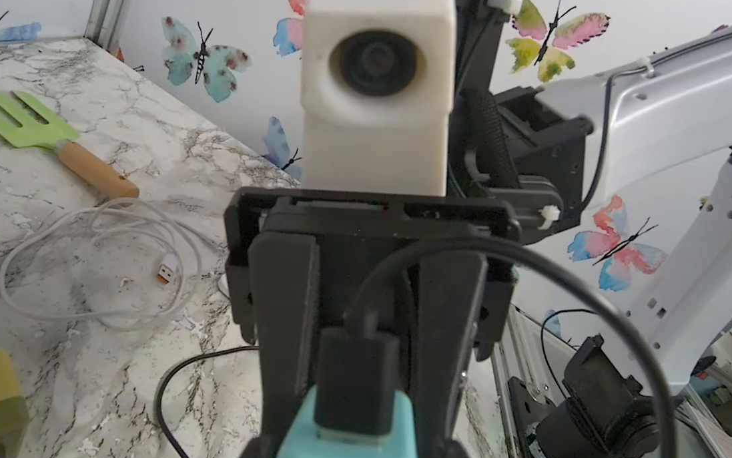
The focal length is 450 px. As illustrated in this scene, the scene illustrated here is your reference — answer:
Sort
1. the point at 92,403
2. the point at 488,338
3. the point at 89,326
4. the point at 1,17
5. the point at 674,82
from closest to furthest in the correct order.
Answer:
the point at 488,338
the point at 674,82
the point at 92,403
the point at 89,326
the point at 1,17

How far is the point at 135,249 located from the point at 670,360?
1.527ft

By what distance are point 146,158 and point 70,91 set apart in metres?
0.129

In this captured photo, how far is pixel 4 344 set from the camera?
283 mm

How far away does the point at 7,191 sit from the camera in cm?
36.7

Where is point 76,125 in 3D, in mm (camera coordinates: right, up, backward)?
(-322, 109, -481)

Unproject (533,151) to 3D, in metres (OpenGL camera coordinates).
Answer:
(0.084, 0.037, -0.229)

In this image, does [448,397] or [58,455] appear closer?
[448,397]

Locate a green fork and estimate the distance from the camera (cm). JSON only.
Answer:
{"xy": [31, 126], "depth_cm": 43.1}

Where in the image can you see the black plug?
(356,382)

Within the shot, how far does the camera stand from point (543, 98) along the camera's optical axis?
254 millimetres

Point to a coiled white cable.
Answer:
(91, 264)

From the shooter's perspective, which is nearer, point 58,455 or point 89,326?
point 58,455

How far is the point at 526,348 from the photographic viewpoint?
2.266 feet

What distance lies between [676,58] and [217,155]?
0.518 meters

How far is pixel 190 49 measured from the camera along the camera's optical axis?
705mm

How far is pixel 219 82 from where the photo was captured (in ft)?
2.371

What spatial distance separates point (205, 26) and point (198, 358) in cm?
53.2

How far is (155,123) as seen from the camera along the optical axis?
0.577 metres

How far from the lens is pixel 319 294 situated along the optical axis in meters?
0.128
